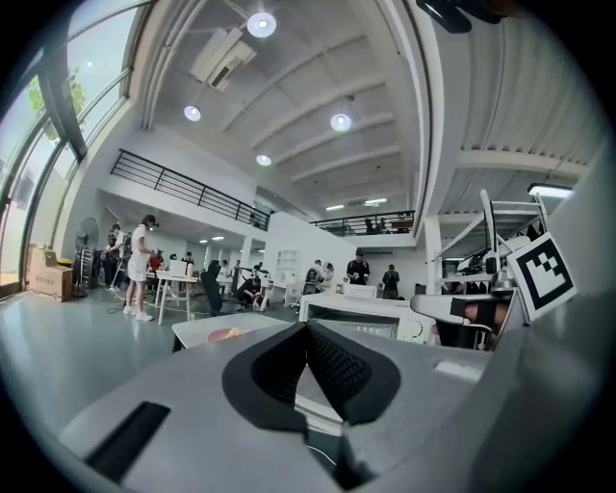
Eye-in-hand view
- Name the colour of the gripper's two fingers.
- Black
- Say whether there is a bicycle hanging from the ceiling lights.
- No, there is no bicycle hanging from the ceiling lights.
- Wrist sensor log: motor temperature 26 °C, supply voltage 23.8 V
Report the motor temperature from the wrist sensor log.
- 26 °C
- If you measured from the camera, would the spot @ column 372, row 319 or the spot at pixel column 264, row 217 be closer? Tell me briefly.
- The spot @ column 372, row 319.
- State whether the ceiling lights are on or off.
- On
